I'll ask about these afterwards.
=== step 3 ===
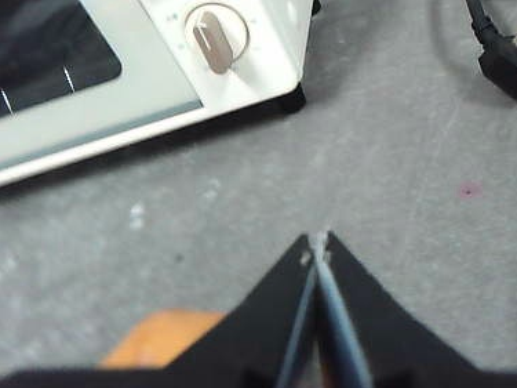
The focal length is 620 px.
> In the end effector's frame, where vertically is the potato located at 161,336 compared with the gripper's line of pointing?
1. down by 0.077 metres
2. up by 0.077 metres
1
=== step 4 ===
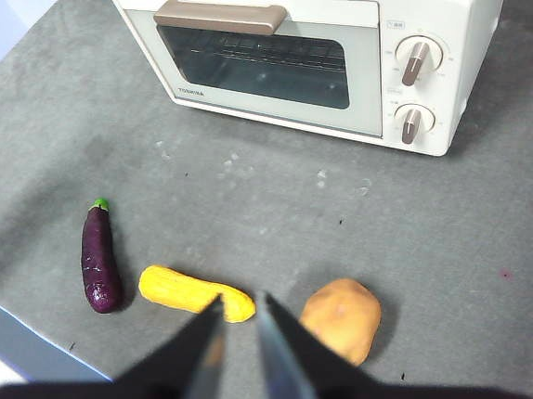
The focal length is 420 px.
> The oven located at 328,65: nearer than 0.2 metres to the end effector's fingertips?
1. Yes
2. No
2
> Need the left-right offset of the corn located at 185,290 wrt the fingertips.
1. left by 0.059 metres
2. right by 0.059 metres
1
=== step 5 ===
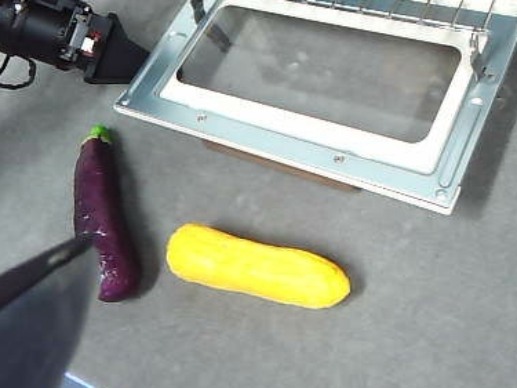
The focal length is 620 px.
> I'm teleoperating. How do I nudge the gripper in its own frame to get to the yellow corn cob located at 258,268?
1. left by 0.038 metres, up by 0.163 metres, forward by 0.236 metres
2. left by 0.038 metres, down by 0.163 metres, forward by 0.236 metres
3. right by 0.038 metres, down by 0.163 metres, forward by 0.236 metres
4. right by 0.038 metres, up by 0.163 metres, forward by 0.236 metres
2
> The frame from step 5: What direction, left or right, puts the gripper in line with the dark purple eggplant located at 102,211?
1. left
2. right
1
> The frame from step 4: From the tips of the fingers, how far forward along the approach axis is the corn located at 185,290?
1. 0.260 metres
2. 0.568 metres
1
